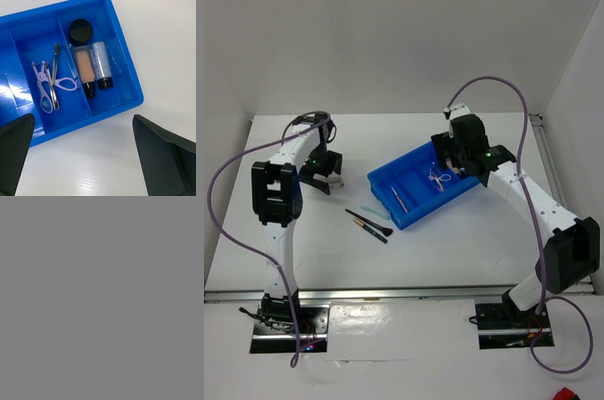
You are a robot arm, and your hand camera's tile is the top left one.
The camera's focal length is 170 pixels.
Query: How far apart, point to point, are the beige tube located at (83, 70) and the black round jar located at (81, 31), in centimeters?
Result: 7.3
Query: How far off is the purple curler located at (41, 77) from whoever took this picture, in centimeters?
Result: 31.5
Query: Compute the depth difference, the point at (17, 77) minus the point at (169, 187). Measure in centimeters.
Result: 23.8
Query: What depth would a depth sensor at the camera report for the beige tube located at (83, 70), in centimeters?
Result: 32.2
Query: is the black round jar located at (81, 31) closer than 22 cm to the camera
Return a boolean.
Result: False
Query: distance between the point at (117, 154) and the purple curler located at (41, 77), in centimeters?
Result: 22.1
Query: Distance from the point at (17, 77) to the point at (169, 187), in centimeters?
Result: 31.5
